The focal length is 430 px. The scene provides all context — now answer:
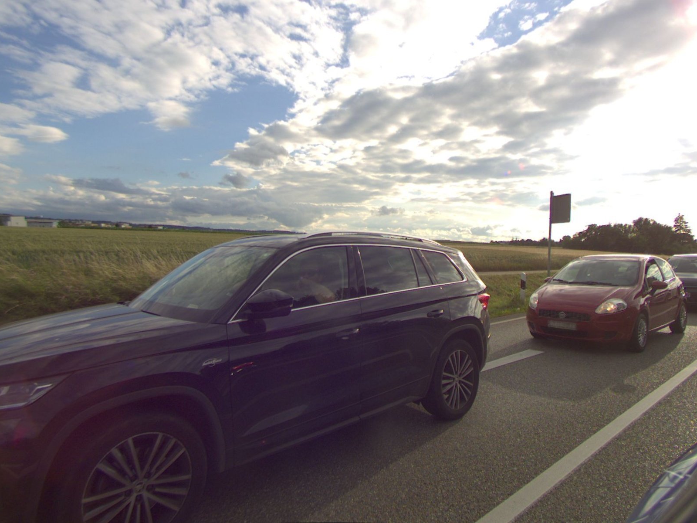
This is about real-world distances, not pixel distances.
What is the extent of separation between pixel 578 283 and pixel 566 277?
84 cm

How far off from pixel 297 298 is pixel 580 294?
5.25m

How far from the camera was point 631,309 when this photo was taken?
6548 mm

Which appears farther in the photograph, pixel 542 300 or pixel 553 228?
pixel 553 228

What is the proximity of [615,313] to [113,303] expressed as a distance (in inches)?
261

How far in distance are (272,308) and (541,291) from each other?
538cm

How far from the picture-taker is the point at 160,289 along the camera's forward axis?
3.52 metres

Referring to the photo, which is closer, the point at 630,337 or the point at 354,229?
the point at 354,229

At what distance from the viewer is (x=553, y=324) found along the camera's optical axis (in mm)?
6860

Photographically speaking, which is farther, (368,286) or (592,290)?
(592,290)

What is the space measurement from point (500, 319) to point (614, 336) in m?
3.44

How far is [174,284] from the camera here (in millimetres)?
3625

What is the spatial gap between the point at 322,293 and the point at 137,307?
4.29 ft

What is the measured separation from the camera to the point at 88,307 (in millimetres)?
3091

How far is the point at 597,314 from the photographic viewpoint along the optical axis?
6574 mm

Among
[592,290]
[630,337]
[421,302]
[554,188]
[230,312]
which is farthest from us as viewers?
[554,188]

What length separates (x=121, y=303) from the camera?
9.87ft

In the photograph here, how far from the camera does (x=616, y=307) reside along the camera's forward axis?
6664 mm

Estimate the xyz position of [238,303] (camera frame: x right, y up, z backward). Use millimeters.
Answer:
(-1087, -394, -4225)

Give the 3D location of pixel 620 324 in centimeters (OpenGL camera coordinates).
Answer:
(397, -88, -651)

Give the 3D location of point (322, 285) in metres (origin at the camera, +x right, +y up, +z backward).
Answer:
(-0.19, -0.17, -3.19)

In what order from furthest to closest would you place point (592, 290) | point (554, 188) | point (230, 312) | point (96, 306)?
1. point (554, 188)
2. point (592, 290)
3. point (230, 312)
4. point (96, 306)

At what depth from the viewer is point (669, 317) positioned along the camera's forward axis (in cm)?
741
